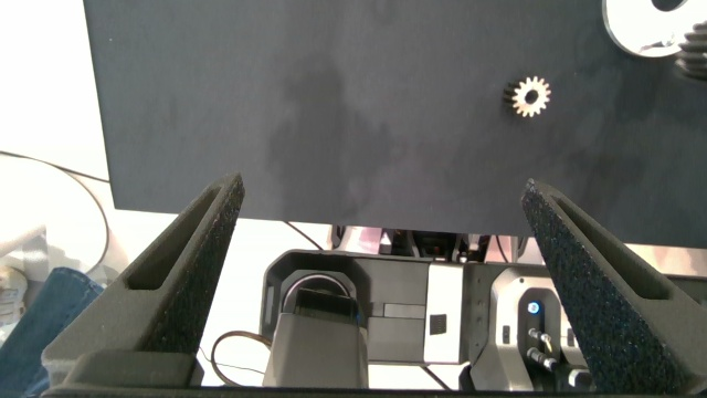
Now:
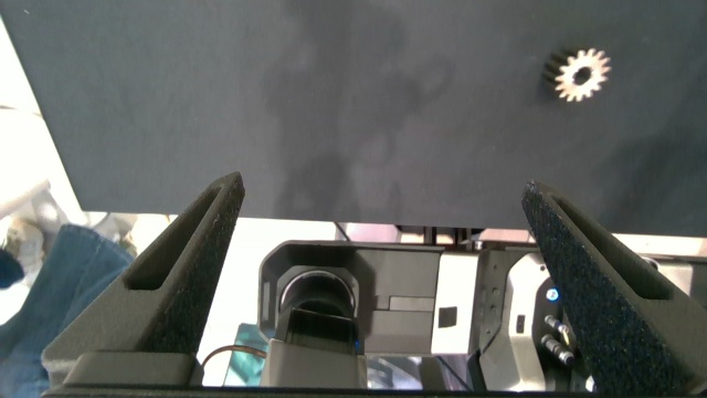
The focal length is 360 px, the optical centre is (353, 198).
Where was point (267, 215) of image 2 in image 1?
[279, 216]
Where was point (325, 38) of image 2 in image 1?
[336, 66]
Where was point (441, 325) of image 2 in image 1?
[432, 332]
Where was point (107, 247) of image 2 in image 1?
[96, 292]
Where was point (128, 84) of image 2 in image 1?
[177, 97]
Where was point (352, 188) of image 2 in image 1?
[353, 192]
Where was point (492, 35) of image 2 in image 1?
[461, 68]
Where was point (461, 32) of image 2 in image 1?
[438, 65]
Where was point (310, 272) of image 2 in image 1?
[312, 276]
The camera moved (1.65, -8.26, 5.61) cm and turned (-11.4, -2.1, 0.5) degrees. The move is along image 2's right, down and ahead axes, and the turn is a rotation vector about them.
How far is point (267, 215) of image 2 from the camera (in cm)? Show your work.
Match in image 1: (279, 216)
Lens distortion: small
Corrected for the turn = (279, 216) rotated by (11.4, 2.1, -0.5) degrees = (292, 145)
Parallax in y = 145 − 215 = -70 px
Pixels from centre = 145 − 198 = -53 px
Depth = (focal length × move down − pixels from centre × move ahead) ÷ parallax = (360 × (-8.26) − (-53) × 5.61) ÷ (-70) = (-2973.6 − (-297.33)) ÷ (-70) = -2676.27 ÷ (-70) = 38.2 cm
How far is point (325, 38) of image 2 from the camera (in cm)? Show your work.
Match in image 1: (336, 66)
Lens distortion: small
Corrected for the turn = (336, 66) rotated by (11.4, 2.1, -0.5) degrees = (347, -23)
Parallax in y = -23 − 38 = -61 px
Pixels from centre = -23 − 198 = -221 px
Depth = (focal length × move down − pixels from centre × move ahead) ÷ parallax = (360 × (-8.26) − (-221) × 5.61) ÷ (-61) = (-2973.6 − (-1239.81)) ÷ (-61) = -1733.79 ÷ (-61) = 28.4 cm
